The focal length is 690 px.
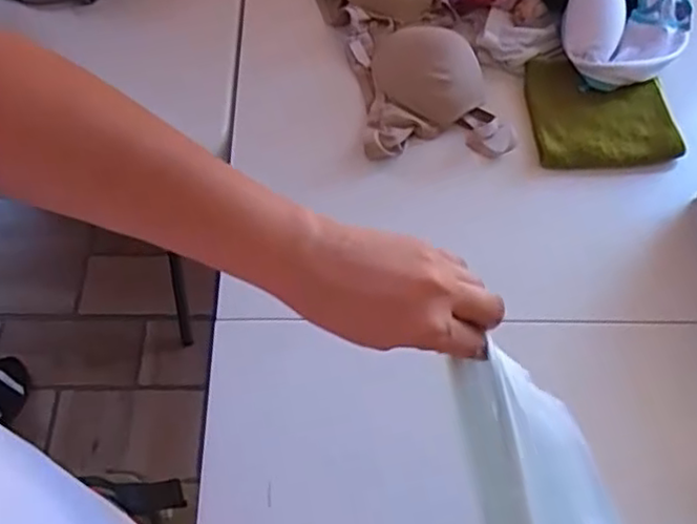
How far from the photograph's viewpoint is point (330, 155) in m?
0.722

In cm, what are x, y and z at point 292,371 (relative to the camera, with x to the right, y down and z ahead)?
(-5.2, 9.9, 63.2)

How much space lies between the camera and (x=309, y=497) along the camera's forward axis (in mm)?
598

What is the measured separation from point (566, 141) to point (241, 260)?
46.4 centimetres

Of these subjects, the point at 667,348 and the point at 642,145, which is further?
the point at 642,145

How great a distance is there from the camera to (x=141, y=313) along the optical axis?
4.626ft

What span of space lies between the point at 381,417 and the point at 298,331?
0.351 feet

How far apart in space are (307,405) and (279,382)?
3.3 cm

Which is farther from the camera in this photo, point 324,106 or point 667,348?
point 324,106

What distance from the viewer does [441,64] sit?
0.726 metres

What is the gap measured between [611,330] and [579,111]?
0.245 m

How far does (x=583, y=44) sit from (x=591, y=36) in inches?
0.46

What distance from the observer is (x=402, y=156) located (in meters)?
0.730

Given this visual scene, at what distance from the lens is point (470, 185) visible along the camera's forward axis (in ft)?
2.390

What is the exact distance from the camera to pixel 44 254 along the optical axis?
1472mm

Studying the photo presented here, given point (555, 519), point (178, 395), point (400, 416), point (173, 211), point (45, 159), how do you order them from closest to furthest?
1. point (45, 159)
2. point (173, 211)
3. point (555, 519)
4. point (400, 416)
5. point (178, 395)

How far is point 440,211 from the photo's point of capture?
0.730 metres

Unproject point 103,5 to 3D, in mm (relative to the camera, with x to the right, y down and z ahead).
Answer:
(-313, -327, 837)

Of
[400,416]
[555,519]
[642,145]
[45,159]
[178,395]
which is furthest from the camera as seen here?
[178,395]

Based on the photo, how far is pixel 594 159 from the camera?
0.726 m

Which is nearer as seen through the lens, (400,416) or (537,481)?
(537,481)

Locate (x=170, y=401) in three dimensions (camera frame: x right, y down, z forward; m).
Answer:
(-0.347, 0.270, 1.329)

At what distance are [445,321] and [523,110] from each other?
483mm
